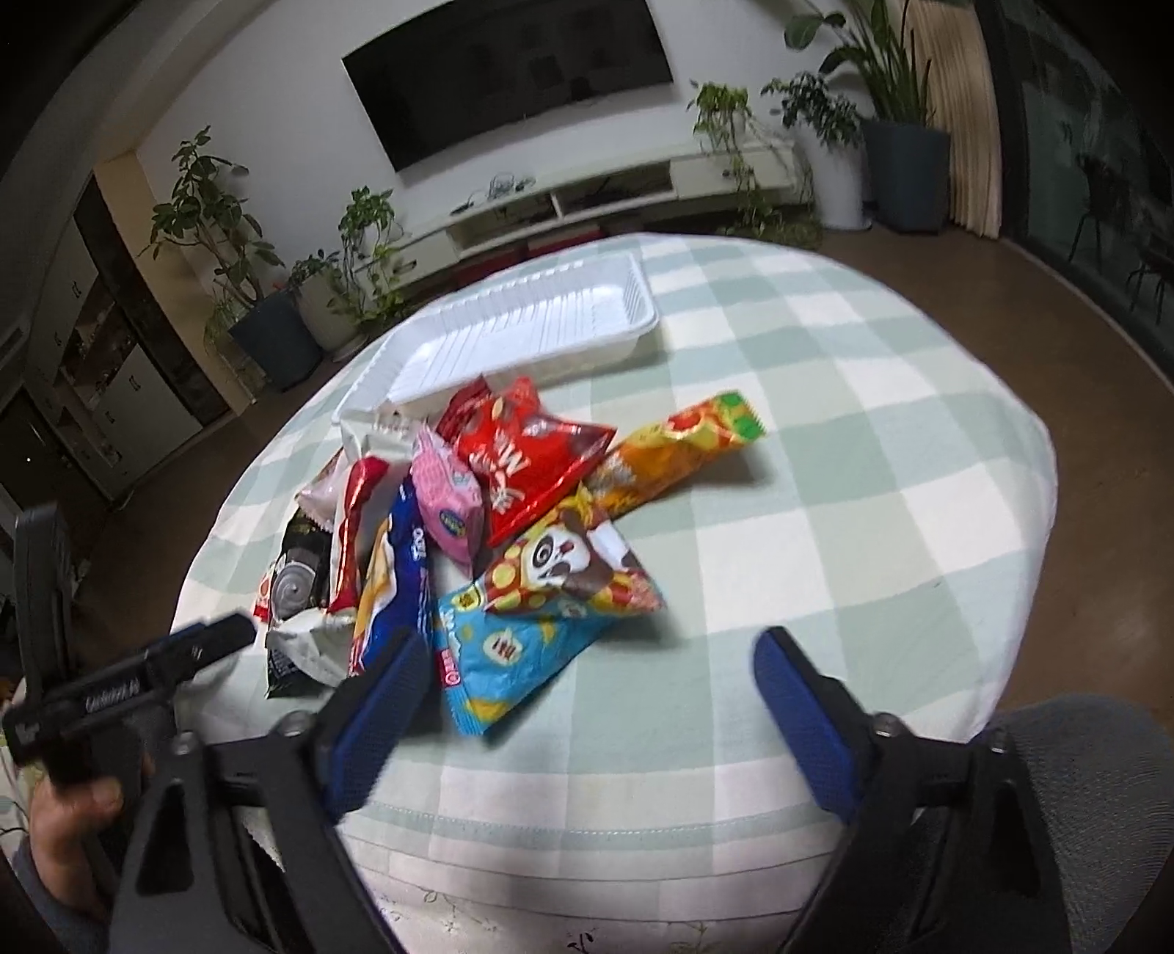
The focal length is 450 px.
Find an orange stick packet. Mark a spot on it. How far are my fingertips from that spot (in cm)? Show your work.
Where the fingertips would meet: at (592, 633), depth ≈ 12.9 cm
Orange stick packet: at (675, 450), depth ≈ 20.5 cm
Forward = object depth - fingertip depth = 20.5 - 12.9 = 7.6 cm
Right of the fingertips ≈ 3.9 cm
Down from the fingertips ≈ -6.3 cm
Straight-line distance = √(forward² + right² + down²) = √(7.6² + 3.9² + (-6.3)²) = 10.6 cm
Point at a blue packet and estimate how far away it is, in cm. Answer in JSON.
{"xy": [505, 654], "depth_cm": 16.0}
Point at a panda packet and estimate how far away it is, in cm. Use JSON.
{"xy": [573, 568], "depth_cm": 16.2}
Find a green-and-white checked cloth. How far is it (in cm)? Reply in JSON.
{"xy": [865, 455], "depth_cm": 19.5}
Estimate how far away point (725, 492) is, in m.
0.212
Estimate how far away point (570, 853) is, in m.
0.124
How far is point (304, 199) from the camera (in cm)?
154.0
